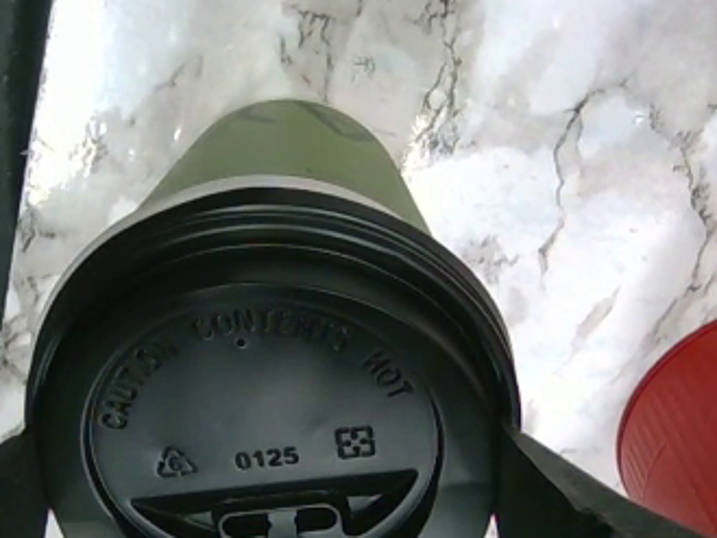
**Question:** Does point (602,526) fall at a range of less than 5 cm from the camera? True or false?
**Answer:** False

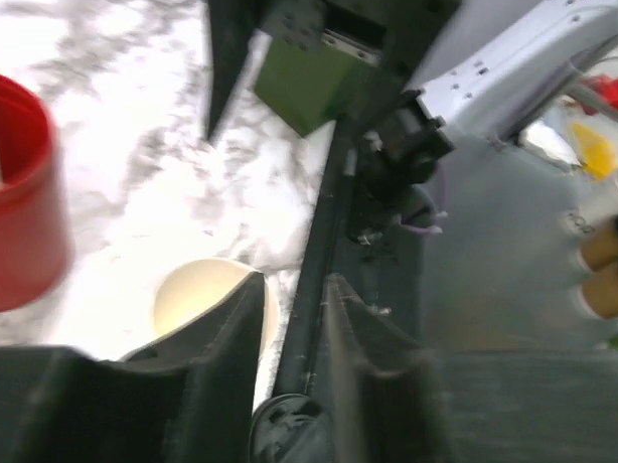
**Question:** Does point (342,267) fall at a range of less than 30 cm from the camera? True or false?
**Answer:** False

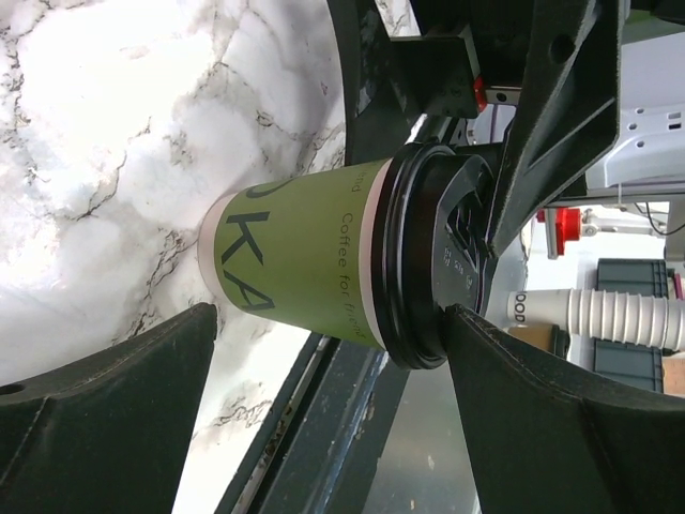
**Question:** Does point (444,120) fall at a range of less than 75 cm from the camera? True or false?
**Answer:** True

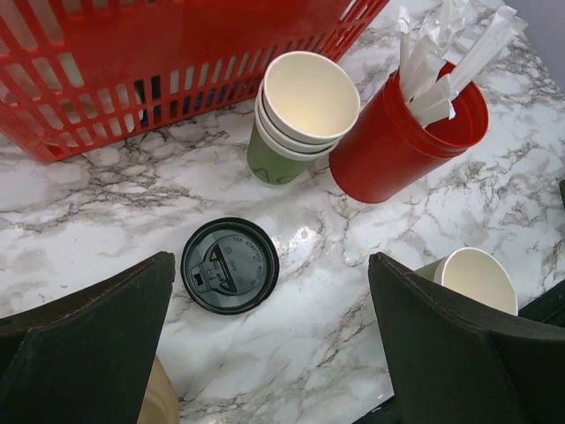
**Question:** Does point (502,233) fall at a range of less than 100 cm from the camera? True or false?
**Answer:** True

